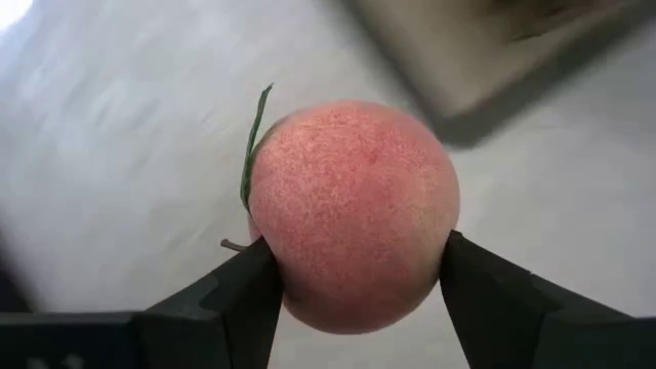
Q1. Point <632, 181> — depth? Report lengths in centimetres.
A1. 24cm.

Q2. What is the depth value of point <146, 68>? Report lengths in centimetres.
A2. 26cm.

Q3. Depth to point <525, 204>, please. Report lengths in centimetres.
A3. 24cm.

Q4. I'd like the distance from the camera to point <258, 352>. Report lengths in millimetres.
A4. 79mm.

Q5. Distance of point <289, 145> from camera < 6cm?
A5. No.

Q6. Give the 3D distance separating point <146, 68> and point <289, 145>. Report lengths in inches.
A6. 9in.

